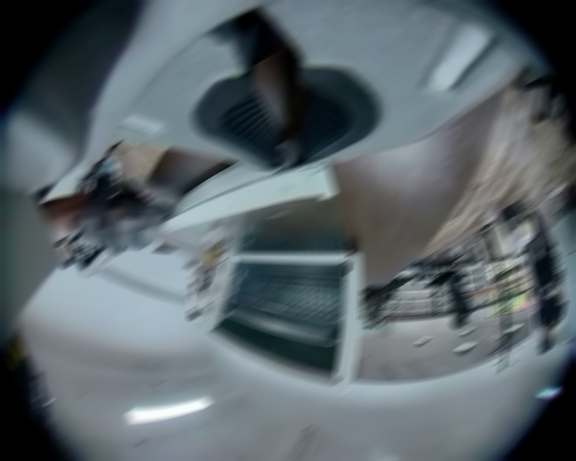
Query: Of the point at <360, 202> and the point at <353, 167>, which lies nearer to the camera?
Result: The point at <353, 167> is nearer the lens.
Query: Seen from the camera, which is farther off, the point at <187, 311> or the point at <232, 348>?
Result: My answer is the point at <187, 311>.
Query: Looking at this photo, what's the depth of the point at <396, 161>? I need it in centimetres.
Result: Roughly 10.5 centimetres from the viewpoint.
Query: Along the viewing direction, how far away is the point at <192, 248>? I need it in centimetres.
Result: I'd say 55.2 centimetres.
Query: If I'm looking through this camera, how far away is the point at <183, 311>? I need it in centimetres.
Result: 227.3 centimetres, roughly.
